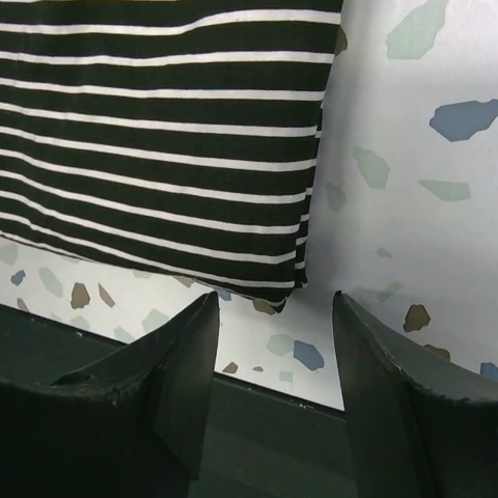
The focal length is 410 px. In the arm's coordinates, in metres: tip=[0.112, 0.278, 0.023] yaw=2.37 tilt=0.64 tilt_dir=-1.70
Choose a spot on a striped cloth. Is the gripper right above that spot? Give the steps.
Striped cloth: pixel (140, 135)
Where the gripper would land: (275, 304)
Gap right in the image ~ -0.048 m
Gap up in the image ~ 0.059 m
Image right, in the arm's axes = (cos(yaw), sin(yaw)) = (cos(2.37), sin(2.37)) = (-0.717, 0.697)
Image up, in the arm's axes = (-sin(yaw), cos(yaw)) = (-0.697, -0.717)
Move = gap right * image right + gap up * image up = -0.048 * (-0.717, 0.697) + 0.059 * (-0.697, -0.717) = (-0.007, -0.076) m
Target = tip + move = (0.112, 0.278) + (-0.007, -0.076) = (0.105, 0.202) m
Distance to move = sqrt((-0.007)**2 + (-0.076)**2) = 0.076 m
Lined up (within 0.02 m)? 0.076 >= 0.02, so no
